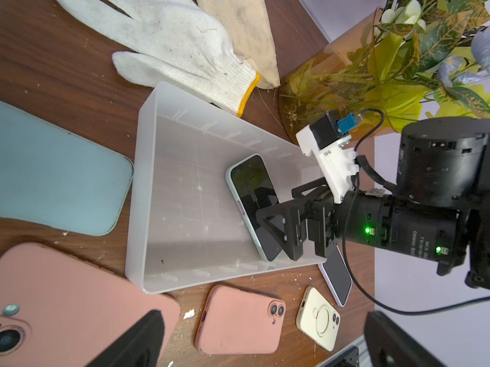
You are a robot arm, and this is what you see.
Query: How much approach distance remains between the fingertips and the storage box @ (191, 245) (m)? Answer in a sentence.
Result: Along the tool axis, the storage box @ (191, 245) sits beyond the tool tip by 0.138 metres.
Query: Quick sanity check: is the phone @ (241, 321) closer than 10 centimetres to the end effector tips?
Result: no
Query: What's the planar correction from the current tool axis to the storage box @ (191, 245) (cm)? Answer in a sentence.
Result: The gripper should go 8.5 centimetres to the left and 8.3 centimetres down.
